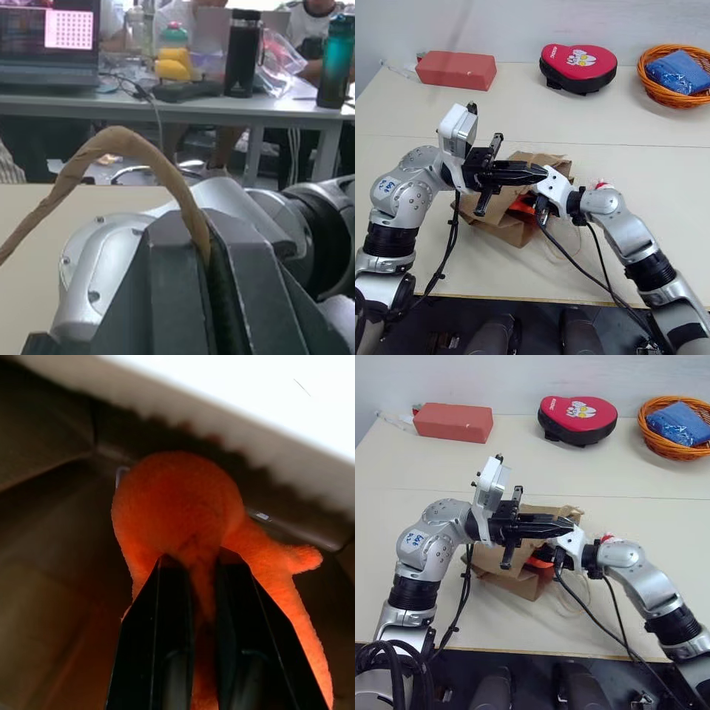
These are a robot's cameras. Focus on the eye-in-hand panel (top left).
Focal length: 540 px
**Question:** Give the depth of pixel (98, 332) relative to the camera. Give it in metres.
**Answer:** Approximately 0.07 m.

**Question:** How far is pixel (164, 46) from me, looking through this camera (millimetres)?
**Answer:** Approximately 1495 mm.

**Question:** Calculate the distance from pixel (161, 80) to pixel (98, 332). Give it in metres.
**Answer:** Approximately 1.37 m.

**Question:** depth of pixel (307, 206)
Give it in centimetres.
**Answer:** Approximately 32 cm.

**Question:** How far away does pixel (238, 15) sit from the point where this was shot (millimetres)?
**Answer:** Approximately 1321 mm.

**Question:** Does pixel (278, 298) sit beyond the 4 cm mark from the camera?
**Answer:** Yes.

